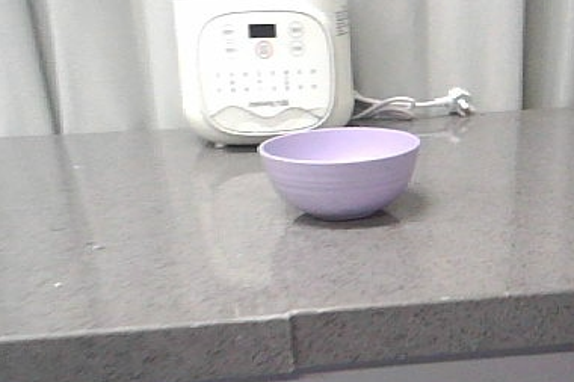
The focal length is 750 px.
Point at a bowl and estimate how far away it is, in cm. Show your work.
Position in the image: (339, 174)
Endpoints: (266, 173), (411, 173)
Span in pixels = 411 − 266 = 145 px
Physical span ≈ 11.7 cm
Depth = focal length × physical span / span in pixels = 750 × 11.7 / 145 = 60.5 cm
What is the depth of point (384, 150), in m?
0.681
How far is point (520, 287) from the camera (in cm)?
49.3
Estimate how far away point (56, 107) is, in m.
1.030
